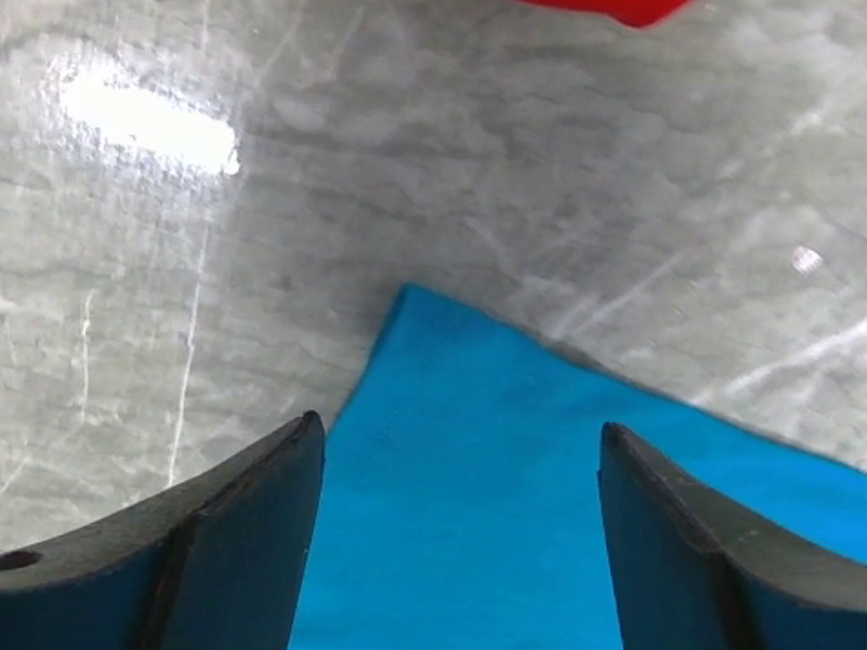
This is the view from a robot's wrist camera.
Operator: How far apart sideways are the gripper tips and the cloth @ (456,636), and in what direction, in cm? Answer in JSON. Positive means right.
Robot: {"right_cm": -0.5}
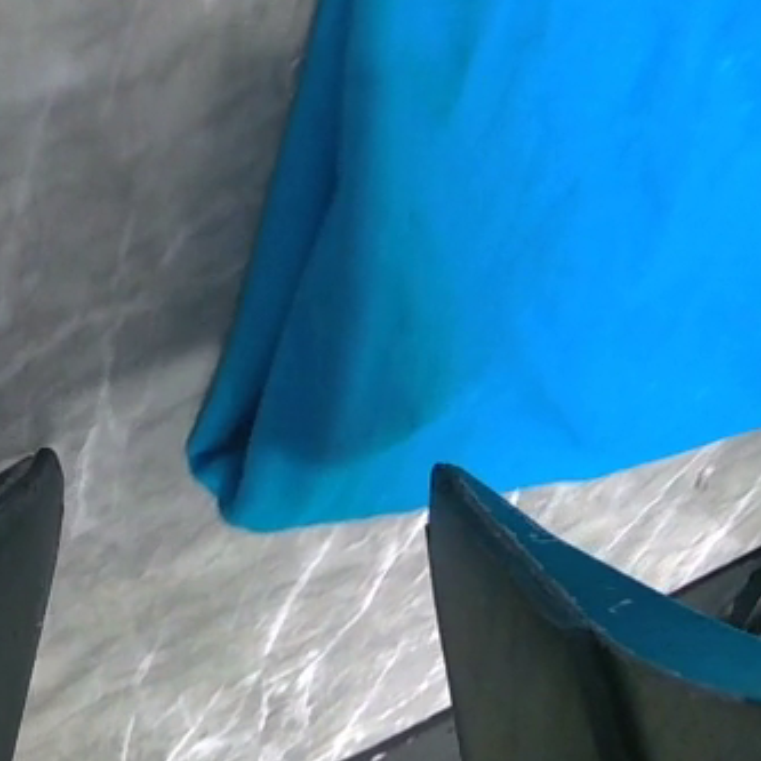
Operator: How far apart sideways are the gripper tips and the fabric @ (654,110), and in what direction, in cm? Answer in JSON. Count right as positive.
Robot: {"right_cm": 7.6}
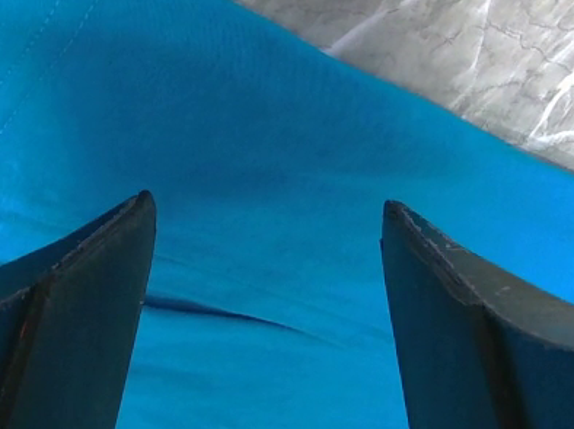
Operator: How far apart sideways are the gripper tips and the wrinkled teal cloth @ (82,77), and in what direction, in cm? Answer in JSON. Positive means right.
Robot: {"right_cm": -4.7}
